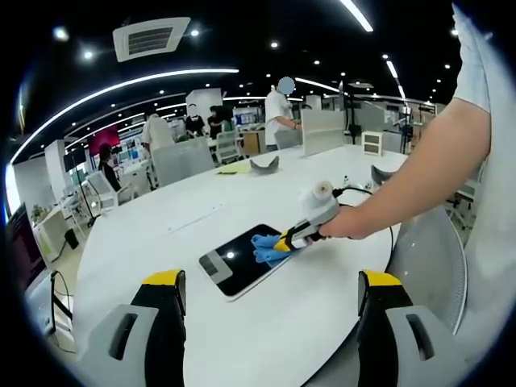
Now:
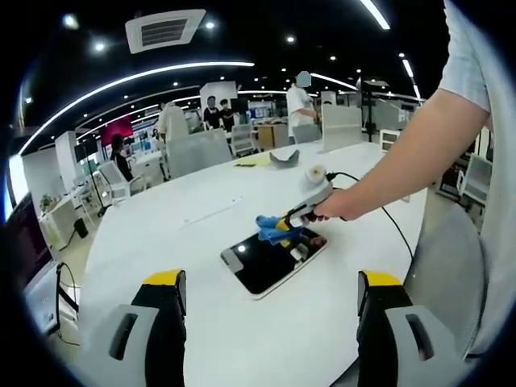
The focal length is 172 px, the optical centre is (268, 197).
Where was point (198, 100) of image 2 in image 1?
[184, 107]
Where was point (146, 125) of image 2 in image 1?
[133, 133]
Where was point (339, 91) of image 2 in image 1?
[324, 95]
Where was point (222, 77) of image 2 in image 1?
[207, 84]
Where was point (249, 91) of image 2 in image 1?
[234, 97]
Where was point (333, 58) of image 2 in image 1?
[317, 62]
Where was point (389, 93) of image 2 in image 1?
[374, 94]
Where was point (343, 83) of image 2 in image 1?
[327, 86]
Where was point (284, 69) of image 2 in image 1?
[268, 75]
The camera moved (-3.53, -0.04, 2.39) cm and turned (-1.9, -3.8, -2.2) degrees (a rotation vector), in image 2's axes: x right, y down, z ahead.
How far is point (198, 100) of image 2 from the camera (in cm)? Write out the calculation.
Same point in image 1: (184, 107)
Lens distortion: too large to triangulate
Estimated depth ≈ 547.7 cm
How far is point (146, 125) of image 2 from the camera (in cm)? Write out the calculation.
Same point in image 1: (133, 133)
Lens distortion: too large to triangulate
Estimated depth ≈ 485.8 cm
